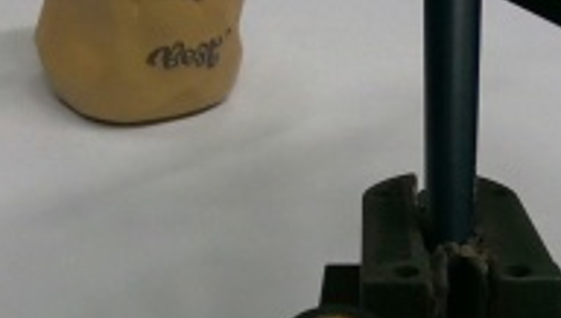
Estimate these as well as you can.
Camera-wise, point (59, 226) or point (468, 56), which is closer? Answer in a sentence. Answer: Between point (59, 226) and point (468, 56), the one that comes first in depth is point (468, 56).
Distance between point (59, 226) and point (185, 229) please
Answer in a sentence. Answer: The distance from point (59, 226) to point (185, 229) is 4.1cm.
What is the true 3D distance from point (468, 56) to point (214, 112)? Answer in a sentence. Answer: The distance from point (468, 56) to point (214, 112) is 23.3cm.
Find the depth of point (325, 112). Answer in a sentence. Answer: The camera is separated from point (325, 112) by 32.3cm.
How far off is point (214, 112) from whoever took this picture? Answer in a sentence. Answer: The depth of point (214, 112) is 30.5cm.
Find the distance between point (185, 229) and the camera. Answer in a sentence. Answer: Point (185, 229) is at a depth of 23.5cm.
